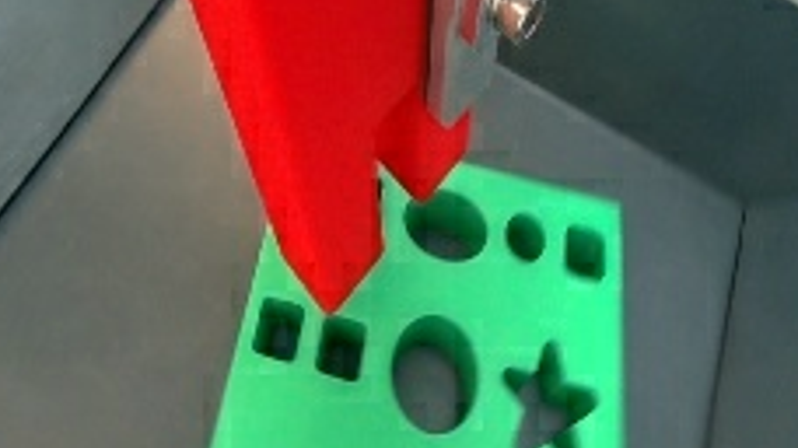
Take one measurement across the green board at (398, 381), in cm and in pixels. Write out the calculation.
Actual span ≈ 23.4 cm
Edges: (229, 381), (621, 381)
Span in pixels = 621 - 229 = 392 px
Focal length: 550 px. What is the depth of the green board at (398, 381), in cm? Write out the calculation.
Distance from the camera = focal length · actual span / span in pixels = 550 · 23.4 / 392 = 32.8 cm
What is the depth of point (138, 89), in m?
0.449
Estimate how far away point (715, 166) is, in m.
0.426
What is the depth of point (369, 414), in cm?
31.6
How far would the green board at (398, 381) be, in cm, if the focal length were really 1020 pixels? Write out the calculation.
Distance from the camera = focal length · actual span / span in pixels = 1020 · 23.4 / 392 = 60.9 cm
